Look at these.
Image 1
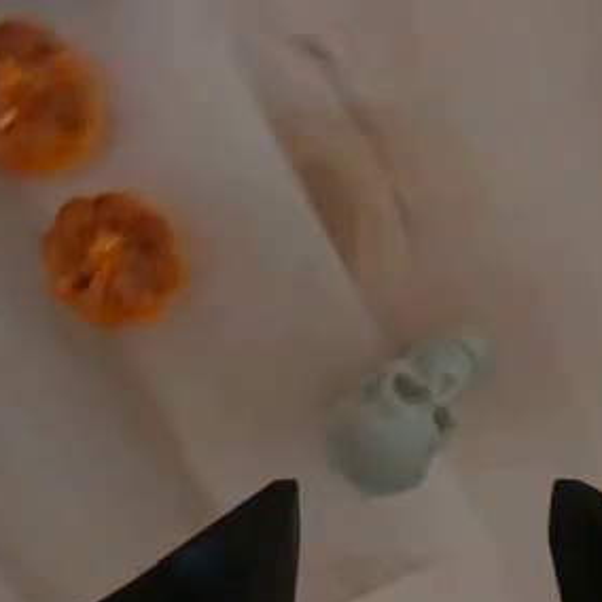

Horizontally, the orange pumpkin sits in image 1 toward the left.
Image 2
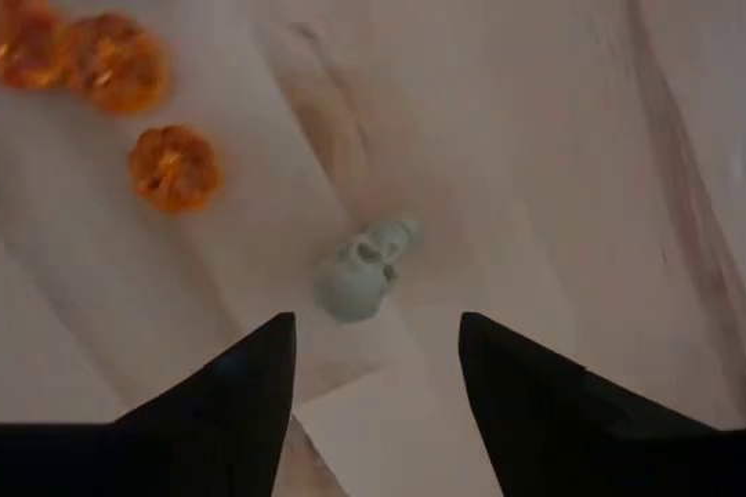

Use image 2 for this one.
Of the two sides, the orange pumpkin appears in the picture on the left.
